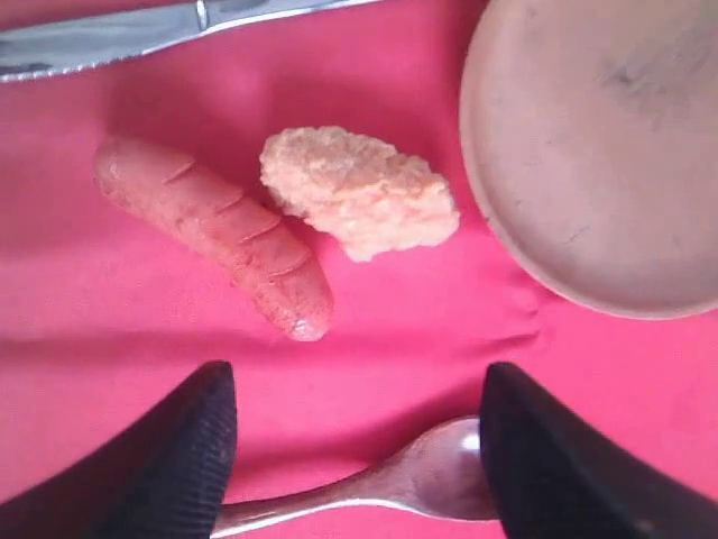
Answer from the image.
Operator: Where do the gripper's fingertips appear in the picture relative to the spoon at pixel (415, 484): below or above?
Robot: In the picture, the gripper's fingertips are above the spoon at pixel (415, 484).
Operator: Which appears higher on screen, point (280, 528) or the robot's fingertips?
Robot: In the photo, the robot's fingertips appear higher than point (280, 528).
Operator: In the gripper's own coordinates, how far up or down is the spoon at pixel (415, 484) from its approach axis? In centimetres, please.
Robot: The gripper should go 8 cm down.
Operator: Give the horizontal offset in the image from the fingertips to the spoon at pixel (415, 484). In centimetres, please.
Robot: Probably 2 cm to the right.
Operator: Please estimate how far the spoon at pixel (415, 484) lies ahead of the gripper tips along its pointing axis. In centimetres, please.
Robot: 7 cm or so.
